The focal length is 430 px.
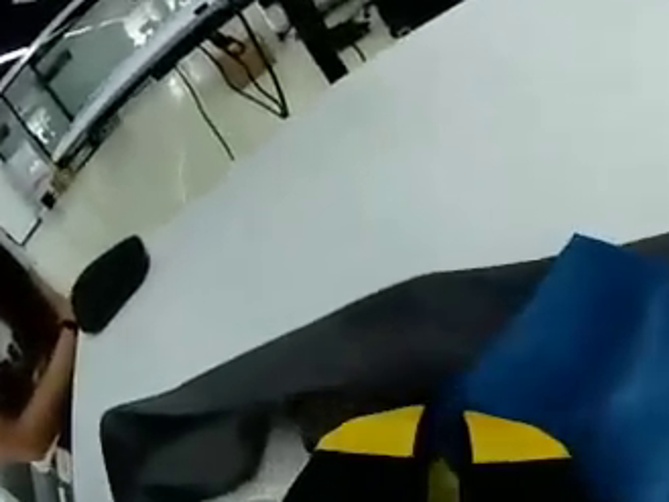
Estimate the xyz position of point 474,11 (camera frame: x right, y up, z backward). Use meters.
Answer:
(0.118, 0.217, -0.328)

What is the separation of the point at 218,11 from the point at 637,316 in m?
0.399

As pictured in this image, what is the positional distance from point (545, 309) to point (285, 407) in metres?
0.089

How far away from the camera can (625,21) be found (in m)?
0.209

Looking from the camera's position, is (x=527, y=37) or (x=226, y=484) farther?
(x=527, y=37)

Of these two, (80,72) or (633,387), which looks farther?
(80,72)

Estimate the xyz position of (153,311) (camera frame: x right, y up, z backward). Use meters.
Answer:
(-0.131, -0.044, -0.286)

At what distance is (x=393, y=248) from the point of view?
196mm

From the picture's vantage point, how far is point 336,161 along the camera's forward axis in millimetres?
272

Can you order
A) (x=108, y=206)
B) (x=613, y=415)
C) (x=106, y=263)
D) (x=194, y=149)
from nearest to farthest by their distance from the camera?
1. (x=613, y=415)
2. (x=106, y=263)
3. (x=194, y=149)
4. (x=108, y=206)

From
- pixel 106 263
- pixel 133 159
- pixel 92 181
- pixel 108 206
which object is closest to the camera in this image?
pixel 106 263

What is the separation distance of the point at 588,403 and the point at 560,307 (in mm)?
34

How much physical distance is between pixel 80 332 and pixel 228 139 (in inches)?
105.94

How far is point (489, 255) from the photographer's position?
6.41 inches

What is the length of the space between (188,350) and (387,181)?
0.149 metres

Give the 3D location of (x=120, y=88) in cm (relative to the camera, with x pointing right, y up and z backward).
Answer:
(-21.0, 14.3, -35.0)

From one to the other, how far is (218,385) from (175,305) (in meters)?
0.139

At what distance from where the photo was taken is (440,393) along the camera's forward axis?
12.4cm

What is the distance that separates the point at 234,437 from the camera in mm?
149

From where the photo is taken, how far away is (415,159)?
0.752 feet

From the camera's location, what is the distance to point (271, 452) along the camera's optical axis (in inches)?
6.38

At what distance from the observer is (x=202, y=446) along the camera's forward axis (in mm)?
150

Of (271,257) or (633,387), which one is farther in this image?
(271,257)
